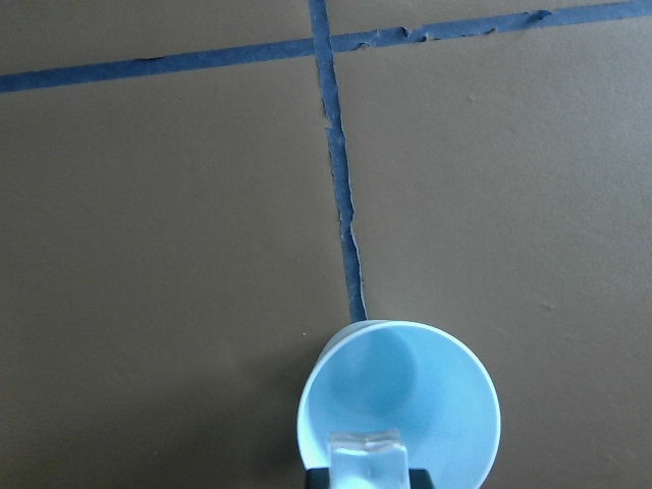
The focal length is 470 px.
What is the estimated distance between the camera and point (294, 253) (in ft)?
0.853

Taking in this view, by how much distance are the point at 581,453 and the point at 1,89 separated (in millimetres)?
379

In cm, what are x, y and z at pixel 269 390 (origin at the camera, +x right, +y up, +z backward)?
(-3.2, -8.1, -25.7)

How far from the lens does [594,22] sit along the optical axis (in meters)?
0.271

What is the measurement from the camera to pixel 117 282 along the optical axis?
25.6 centimetres

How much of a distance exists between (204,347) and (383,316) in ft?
0.327

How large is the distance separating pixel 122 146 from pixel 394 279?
16.7 centimetres

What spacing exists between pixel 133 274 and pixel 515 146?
22.4 centimetres

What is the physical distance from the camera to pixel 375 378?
0.252 meters

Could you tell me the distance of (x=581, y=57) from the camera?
27.0 centimetres

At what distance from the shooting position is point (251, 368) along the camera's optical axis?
10.12 inches

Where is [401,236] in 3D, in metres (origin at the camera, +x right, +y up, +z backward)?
(0.042, 0.003, -0.263)

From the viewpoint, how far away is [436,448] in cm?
21.0

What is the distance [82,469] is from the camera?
25.2 centimetres

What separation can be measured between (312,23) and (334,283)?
0.146 meters

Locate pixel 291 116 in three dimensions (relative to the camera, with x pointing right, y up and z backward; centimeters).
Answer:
(-2.0, 7.0, -26.2)

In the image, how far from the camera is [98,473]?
25.2 cm

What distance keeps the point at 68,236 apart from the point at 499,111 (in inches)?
9.80
